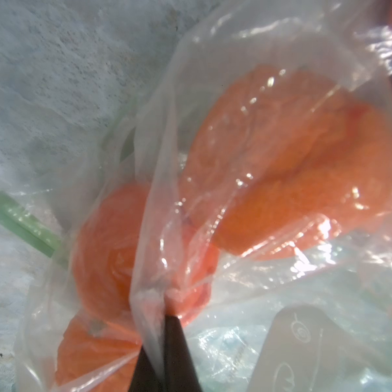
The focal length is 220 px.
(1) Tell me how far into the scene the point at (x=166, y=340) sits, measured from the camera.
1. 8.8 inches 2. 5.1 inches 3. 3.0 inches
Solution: 3.
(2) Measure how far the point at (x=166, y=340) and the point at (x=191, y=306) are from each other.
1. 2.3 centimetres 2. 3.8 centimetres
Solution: 1.
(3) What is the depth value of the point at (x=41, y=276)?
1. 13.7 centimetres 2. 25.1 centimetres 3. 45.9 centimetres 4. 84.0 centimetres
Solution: 1.
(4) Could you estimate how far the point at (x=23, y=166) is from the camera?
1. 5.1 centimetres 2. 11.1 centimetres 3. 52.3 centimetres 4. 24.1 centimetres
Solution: 2.
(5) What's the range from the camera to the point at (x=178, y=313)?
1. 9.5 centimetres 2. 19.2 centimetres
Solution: 1.
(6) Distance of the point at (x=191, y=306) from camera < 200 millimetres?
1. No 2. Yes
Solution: 2.
